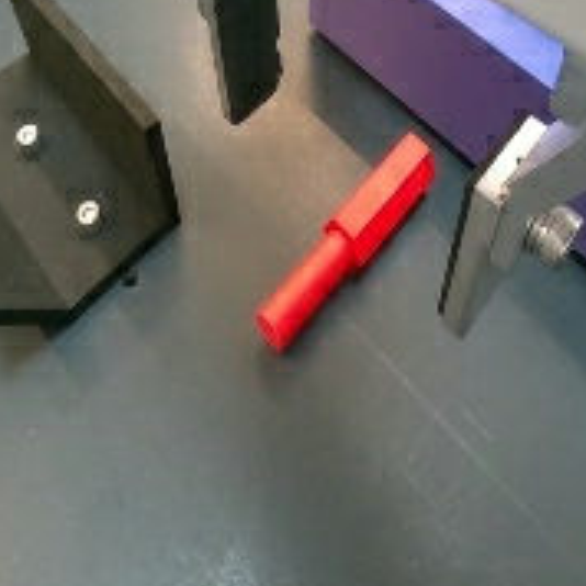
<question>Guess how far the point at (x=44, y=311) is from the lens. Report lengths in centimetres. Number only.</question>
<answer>20.6</answer>
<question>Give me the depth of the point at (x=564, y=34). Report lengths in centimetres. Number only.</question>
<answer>6.4</answer>
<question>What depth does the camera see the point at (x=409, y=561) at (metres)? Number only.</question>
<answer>0.182</answer>
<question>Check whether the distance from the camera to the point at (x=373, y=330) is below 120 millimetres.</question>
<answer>No</answer>
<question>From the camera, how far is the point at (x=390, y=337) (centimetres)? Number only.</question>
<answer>21.9</answer>
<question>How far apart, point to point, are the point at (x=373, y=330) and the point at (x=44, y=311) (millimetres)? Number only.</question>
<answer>133</answer>
